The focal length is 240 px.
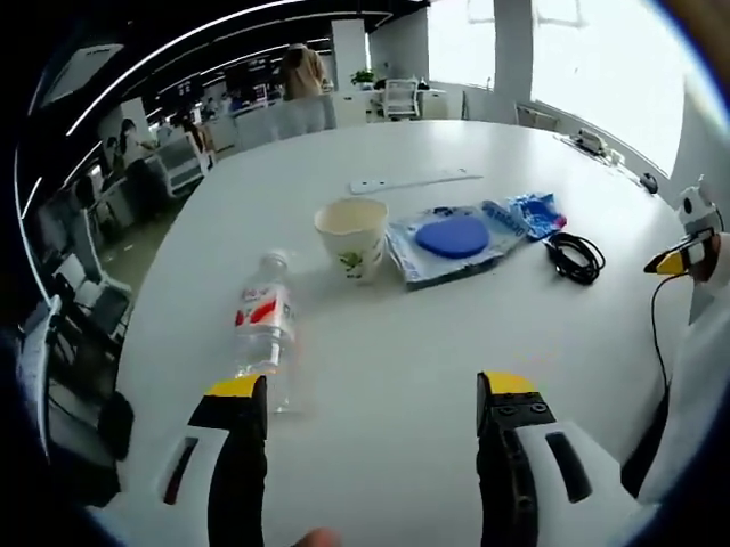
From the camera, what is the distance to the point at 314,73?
181.9 centimetres

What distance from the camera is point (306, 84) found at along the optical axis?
1870mm

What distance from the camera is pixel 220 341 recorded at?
22.8cm

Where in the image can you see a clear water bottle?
(265,325)

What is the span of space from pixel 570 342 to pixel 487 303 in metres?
0.116

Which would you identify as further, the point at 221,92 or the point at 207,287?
the point at 221,92

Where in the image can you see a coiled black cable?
(576, 252)

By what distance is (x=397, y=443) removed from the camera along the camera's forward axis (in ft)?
0.512

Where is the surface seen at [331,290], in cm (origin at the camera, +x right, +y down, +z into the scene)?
(-4.6, 2.2, 27.1)

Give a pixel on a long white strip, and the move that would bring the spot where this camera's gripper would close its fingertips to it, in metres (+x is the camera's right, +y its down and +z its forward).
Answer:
(408, 180), offset (0.075, -0.227, 0.325)

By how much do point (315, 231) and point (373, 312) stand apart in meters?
0.168

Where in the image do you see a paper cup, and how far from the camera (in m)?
(351, 236), 0.215 m

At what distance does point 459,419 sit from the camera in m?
0.164

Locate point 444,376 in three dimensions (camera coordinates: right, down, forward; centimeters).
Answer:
(6.4, 9.4, 19.3)

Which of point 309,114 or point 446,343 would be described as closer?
point 446,343

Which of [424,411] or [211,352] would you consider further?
[211,352]

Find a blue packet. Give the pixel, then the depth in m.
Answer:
[534, 213], 0.339 m

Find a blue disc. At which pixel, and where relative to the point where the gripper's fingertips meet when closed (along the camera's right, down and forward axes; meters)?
[451,239], offset (0.105, -0.090, 0.177)

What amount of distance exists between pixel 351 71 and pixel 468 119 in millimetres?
4613

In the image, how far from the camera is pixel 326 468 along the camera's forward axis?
0.142m

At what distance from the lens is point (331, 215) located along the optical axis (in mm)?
254

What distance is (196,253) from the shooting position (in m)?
0.344

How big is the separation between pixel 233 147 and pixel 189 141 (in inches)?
94.72
